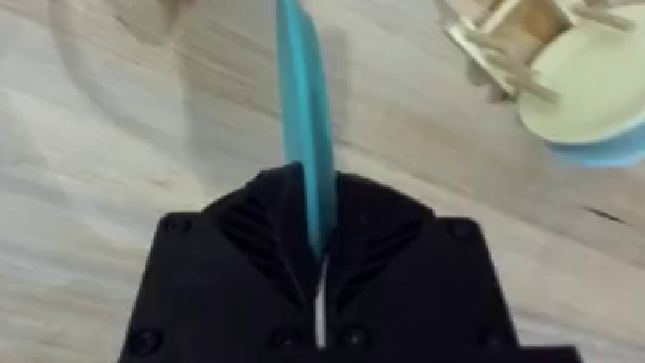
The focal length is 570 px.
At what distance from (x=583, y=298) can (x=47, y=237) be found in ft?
1.566

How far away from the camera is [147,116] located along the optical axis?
0.379 meters

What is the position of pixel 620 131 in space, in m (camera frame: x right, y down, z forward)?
(0.175, -0.030, 0.336)

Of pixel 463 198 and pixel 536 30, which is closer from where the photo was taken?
pixel 536 30

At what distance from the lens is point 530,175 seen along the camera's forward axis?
482 millimetres

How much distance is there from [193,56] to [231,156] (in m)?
0.077

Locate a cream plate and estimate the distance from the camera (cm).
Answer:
(602,74), 37.4 cm

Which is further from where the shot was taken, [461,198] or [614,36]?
[461,198]

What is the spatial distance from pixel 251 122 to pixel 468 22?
0.555 feet

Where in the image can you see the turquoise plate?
(307, 105)

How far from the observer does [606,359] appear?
1.994ft

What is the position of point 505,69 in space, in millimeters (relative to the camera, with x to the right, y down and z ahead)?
(133, -82, 412)

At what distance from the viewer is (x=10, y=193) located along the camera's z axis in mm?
379

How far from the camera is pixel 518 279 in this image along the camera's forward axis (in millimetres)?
529

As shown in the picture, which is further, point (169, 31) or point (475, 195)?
point (475, 195)

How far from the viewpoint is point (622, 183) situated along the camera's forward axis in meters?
0.512

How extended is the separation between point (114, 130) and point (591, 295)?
1.513 ft

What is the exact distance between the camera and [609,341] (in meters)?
0.598

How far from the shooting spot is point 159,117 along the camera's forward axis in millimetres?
382
